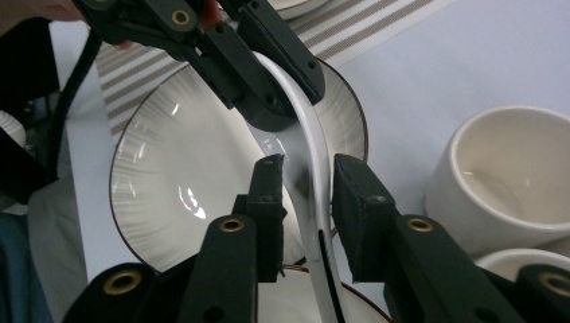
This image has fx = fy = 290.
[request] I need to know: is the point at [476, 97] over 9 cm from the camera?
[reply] yes
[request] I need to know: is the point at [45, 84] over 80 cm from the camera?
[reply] yes
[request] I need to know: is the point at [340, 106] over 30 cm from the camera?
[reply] no
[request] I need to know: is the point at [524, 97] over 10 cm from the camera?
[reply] yes
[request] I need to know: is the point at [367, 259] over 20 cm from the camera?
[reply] no
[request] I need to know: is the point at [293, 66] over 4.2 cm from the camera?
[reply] yes
